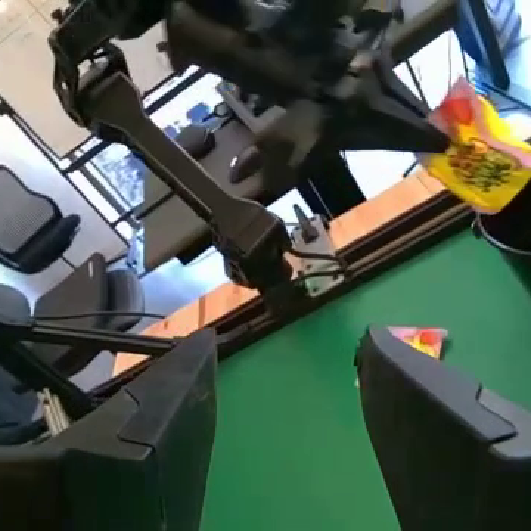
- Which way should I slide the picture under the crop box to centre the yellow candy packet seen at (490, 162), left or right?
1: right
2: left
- 2
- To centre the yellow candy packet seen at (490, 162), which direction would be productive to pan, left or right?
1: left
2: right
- 2
